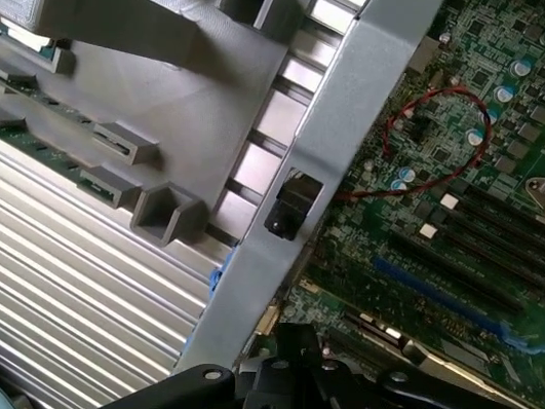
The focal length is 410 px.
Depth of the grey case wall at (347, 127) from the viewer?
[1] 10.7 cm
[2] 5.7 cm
[1] 10.7 cm
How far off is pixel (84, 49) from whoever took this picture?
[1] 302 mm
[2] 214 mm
[1] 302 mm
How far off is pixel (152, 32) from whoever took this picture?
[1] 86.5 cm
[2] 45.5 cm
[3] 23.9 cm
[3] 23.9 cm
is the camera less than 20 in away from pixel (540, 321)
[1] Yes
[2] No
[1] Yes
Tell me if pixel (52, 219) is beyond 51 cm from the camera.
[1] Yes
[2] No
[2] No
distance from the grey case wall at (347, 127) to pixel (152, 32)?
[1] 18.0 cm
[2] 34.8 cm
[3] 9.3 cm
[1] 18.0 cm
